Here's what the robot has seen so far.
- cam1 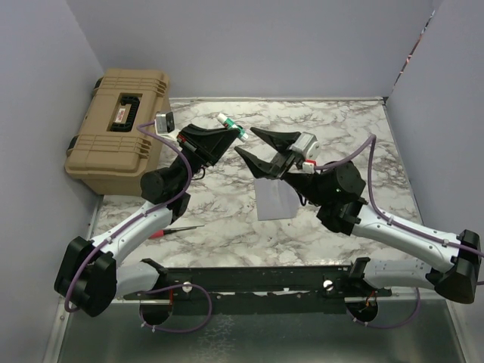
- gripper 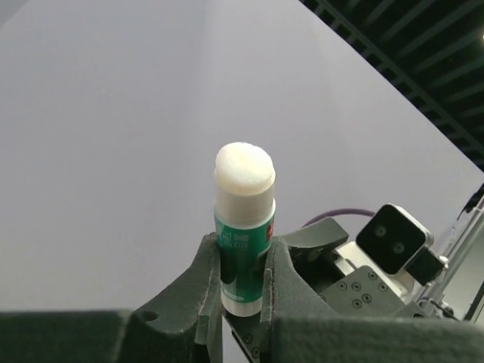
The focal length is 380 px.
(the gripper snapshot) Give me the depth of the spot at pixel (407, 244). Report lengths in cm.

Estimated at 26.3 cm.

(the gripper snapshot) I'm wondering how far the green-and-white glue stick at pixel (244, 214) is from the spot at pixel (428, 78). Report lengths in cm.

They're about 283.6 cm apart.

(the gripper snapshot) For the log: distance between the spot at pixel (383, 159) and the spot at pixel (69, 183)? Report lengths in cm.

66.3 cm or so.

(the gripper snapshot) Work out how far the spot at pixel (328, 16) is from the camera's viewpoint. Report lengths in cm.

Its depth is about 266.3 cm.

